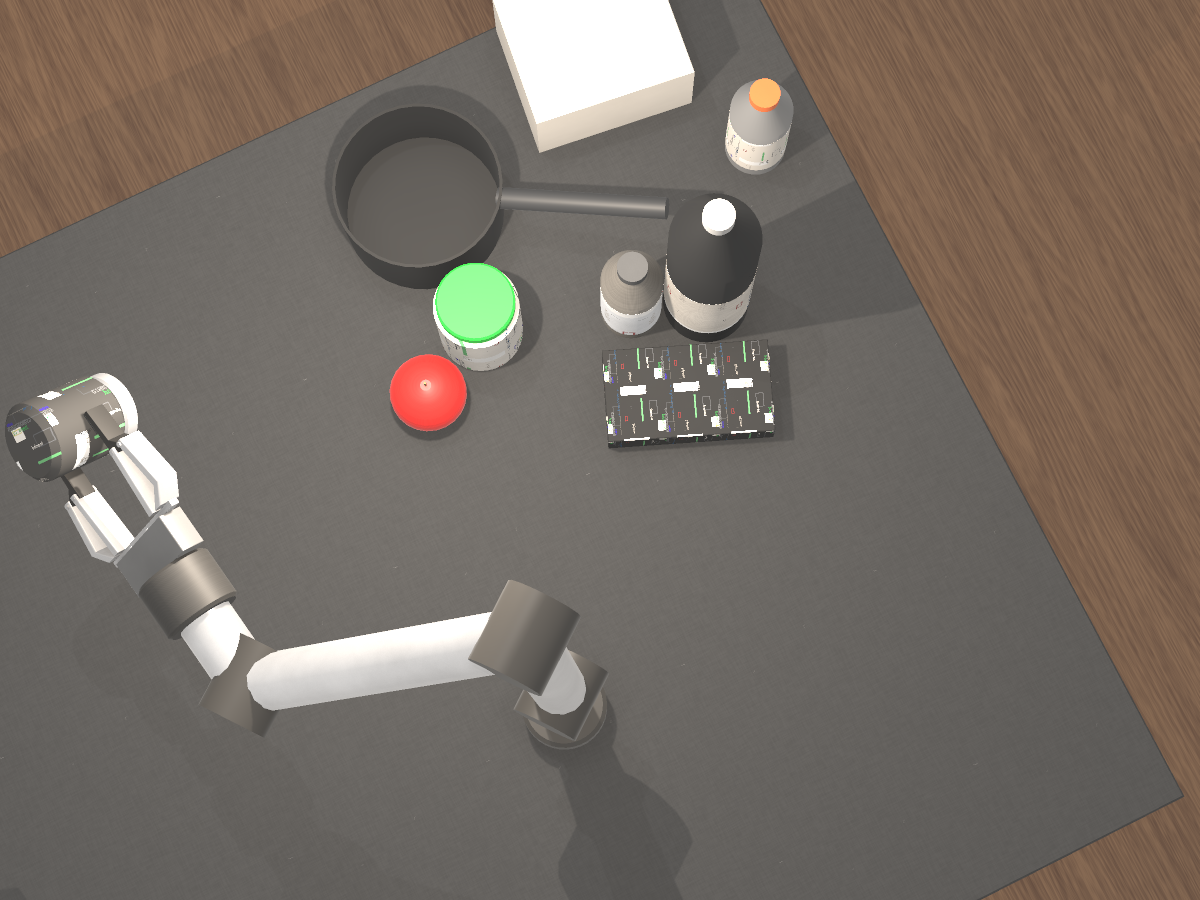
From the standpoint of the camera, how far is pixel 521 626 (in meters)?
1.85

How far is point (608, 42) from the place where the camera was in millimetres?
2421

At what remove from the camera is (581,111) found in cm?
241.6

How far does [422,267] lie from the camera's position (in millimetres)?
2380

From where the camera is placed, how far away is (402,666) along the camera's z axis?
6.308 ft

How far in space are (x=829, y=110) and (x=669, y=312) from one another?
0.88 metres

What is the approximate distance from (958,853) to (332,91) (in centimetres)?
142.0

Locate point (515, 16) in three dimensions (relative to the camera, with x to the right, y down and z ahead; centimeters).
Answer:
(-8.5, -43.8, 242.7)

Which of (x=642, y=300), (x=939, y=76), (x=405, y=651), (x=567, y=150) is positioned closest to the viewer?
(x=405, y=651)

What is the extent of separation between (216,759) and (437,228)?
1.916 feet

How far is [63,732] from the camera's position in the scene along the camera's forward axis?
7.835 feet

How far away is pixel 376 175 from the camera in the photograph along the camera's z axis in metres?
2.49

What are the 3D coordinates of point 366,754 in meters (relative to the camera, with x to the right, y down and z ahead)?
(-0.231, 0.302, 2.383)

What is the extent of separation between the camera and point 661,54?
241.9 cm

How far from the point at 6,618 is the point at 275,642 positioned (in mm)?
272

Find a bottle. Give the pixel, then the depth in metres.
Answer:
(631, 293), 2.330 metres

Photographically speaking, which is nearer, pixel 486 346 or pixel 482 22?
pixel 486 346

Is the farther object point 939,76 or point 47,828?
point 939,76

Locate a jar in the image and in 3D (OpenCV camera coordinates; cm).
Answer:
(478, 316), at (-11.8, -13.0, 233.7)
